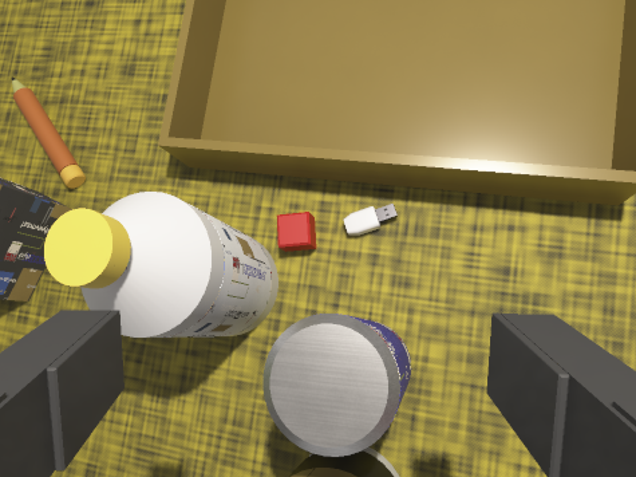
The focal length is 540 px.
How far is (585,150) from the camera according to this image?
0.327m

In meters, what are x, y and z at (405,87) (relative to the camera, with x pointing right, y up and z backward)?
(0.056, 0.097, -0.355)

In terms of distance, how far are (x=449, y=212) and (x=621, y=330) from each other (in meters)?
0.113

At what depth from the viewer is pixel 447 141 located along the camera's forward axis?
0.343 metres

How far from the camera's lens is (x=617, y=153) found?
0.314 meters

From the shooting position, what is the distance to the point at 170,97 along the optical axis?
1.108ft

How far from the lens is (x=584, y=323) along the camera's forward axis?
0.314m

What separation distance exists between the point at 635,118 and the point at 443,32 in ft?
0.415

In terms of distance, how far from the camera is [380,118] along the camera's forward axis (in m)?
0.354

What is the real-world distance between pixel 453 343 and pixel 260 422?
12.8cm

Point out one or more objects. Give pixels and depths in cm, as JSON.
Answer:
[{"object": "tray", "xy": [425, 52], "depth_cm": 35.6}, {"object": "can", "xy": [335, 382], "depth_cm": 20.3}, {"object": "bottle", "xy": [164, 267], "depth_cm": 22.6}, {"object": "cube", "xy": [296, 232], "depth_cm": 33.4}, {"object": "marker", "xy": [47, 135], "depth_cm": 39.0}, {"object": "plug", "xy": [368, 219], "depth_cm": 33.7}]

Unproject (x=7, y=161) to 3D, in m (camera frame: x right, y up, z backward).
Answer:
(-0.244, 0.061, -0.412)

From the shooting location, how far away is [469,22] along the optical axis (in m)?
0.354

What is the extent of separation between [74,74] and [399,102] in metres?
0.253

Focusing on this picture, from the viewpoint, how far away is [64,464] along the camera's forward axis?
10.8cm
